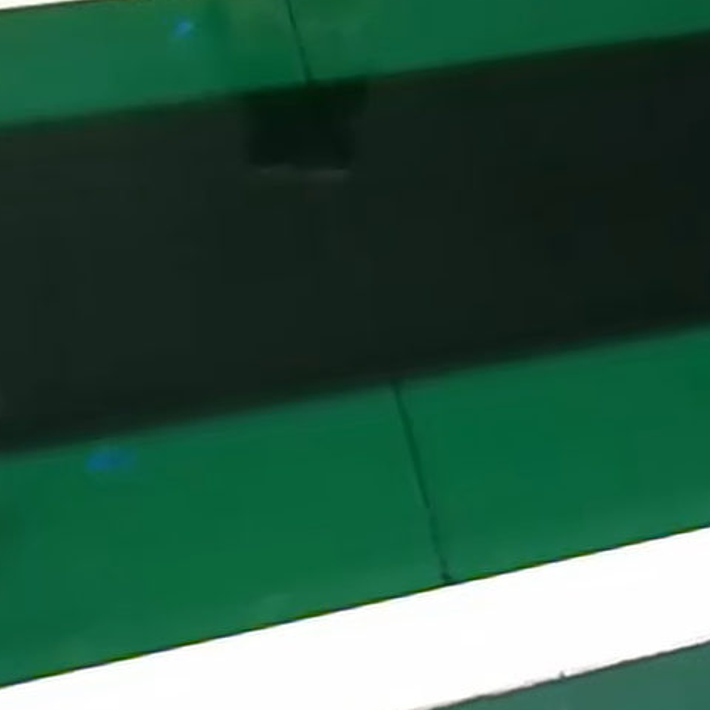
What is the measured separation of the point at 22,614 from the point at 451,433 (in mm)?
172

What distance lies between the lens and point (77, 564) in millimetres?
441

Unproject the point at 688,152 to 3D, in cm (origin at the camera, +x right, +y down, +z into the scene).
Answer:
(17.8, -10.8, 59.3)

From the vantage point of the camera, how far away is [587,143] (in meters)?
0.625

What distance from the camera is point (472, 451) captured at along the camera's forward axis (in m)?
0.465

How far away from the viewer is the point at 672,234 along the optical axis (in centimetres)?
60.6

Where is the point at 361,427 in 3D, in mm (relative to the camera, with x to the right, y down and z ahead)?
(4, 29, 472)

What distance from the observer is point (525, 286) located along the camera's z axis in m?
0.660

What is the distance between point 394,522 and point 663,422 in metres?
0.120

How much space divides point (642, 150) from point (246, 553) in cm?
31.5

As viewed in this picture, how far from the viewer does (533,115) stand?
63.9 cm

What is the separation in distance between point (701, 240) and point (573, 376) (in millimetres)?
159

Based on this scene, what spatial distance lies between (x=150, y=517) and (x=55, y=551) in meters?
0.036

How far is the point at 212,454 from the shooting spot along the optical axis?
47.3 cm

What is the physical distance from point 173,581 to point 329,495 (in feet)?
0.215

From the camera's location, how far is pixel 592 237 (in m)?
0.632

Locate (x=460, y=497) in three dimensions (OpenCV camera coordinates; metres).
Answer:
(0.042, 0.055, 0.451)

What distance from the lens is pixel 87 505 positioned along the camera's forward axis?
0.453 metres
